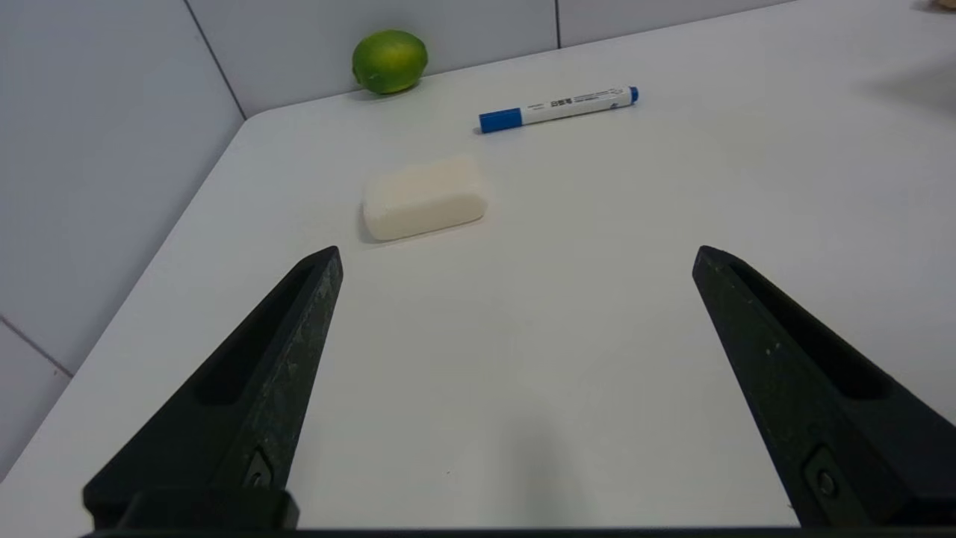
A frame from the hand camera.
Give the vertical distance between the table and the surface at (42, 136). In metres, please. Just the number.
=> 0.107
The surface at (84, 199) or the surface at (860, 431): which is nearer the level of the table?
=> surface at (84, 199)
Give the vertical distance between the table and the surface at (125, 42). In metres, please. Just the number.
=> 0.129
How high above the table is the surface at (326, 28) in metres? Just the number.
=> 0.077
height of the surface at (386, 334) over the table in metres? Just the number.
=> 0.000
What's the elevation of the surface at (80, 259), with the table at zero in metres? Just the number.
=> 0.037
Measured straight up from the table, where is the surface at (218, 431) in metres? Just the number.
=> 0.138
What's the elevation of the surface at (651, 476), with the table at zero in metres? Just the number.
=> 0.000
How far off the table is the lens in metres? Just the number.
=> 0.193
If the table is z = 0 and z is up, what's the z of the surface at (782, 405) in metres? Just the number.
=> 0.108
